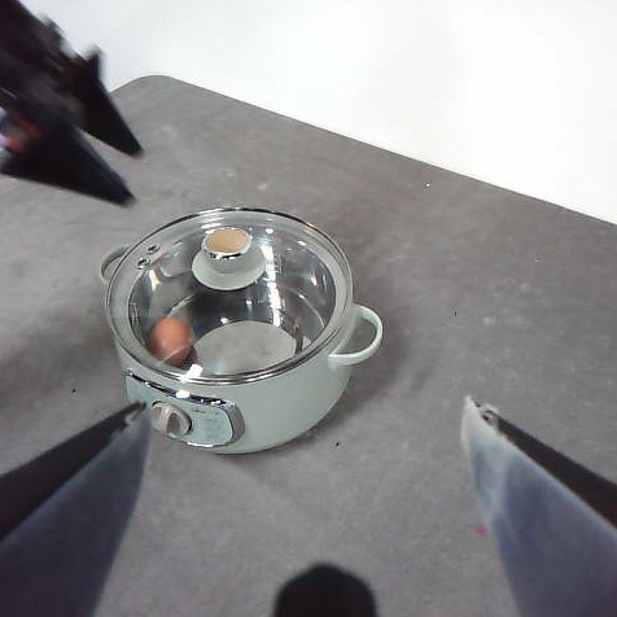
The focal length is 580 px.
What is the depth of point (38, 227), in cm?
83.2
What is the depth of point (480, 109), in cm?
85.7
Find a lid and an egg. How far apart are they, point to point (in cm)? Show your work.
Lid: pixel (198, 322), depth ≈ 64.8 cm
Egg: pixel (170, 337), depth ≈ 58.7 cm
Offset across the image ≈ 2.1 cm
Depth offset = 64.8 - 58.7 = 6.1 cm
Total distance = sqrt(offset across the image^2 + depth offset^2) = sqrt(2.1^2 + 6.1^2) = 6.5 cm
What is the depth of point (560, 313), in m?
0.726
